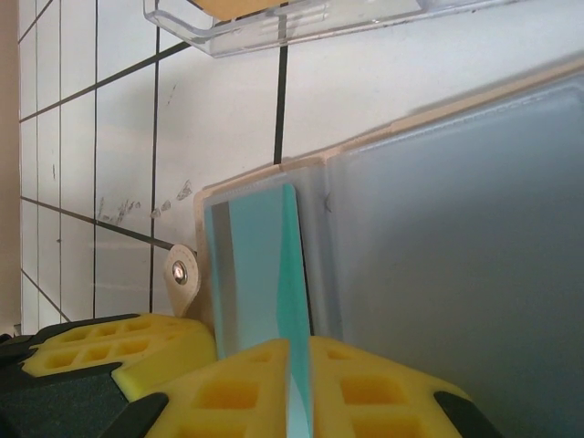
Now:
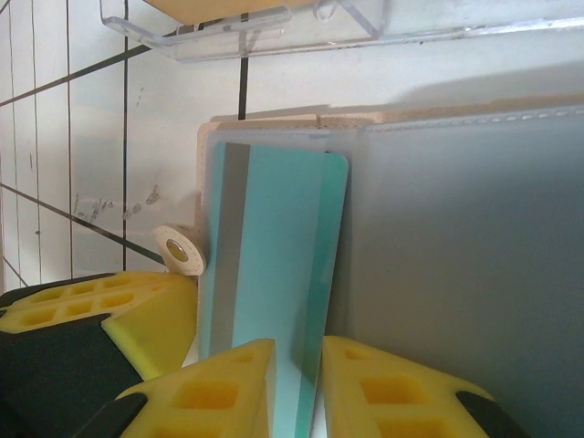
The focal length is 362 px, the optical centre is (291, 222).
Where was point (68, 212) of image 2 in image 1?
[92, 217]
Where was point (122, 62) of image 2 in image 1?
[153, 65]
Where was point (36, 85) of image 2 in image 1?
[61, 96]
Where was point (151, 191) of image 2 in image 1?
[183, 186]
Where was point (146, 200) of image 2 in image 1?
[177, 196]
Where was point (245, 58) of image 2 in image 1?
[284, 47]
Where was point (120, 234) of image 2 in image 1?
[148, 233]
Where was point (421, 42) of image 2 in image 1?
[473, 10]
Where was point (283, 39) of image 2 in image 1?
[325, 23]
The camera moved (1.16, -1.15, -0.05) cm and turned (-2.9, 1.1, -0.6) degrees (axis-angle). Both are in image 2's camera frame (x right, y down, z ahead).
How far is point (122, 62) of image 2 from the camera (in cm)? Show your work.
Same point in image 1: (153, 65)
Lens distortion: small
With the camera's turn undone = (153, 65) rotated by (2.9, -1.1, 0.6) degrees = (143, 40)
Parallax in y = 40 − 62 = -22 px
Pixels from centre = 40 − 222 = -182 px
Depth = (focal length × move down − pixels from centre × move ahead) ÷ parallax = (362 × (-1.15) − (-182) × (-0.05)) ÷ (-22) = (-416.3 − 9.1) ÷ (-22) = -425.4 ÷ (-22) = 19.3 cm
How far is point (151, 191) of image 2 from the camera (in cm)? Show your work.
Same point in image 1: (183, 186)
Lens distortion: small
With the camera's turn undone = (183, 186) rotated by (2.9, -1.1, 0.6) degrees = (175, 166)
Parallax in y = 166 − 191 = -25 px
Pixels from centre = 166 − 222 = -56 px
Depth = (focal length × move down − pixels from centre × move ahead) ÷ parallax = (362 × (-1.15) − (-56) × (-0.05)) ÷ (-25) = (-416.3 − 2.8) ÷ (-25) = -419.1 ÷ (-25) = 16.8 cm
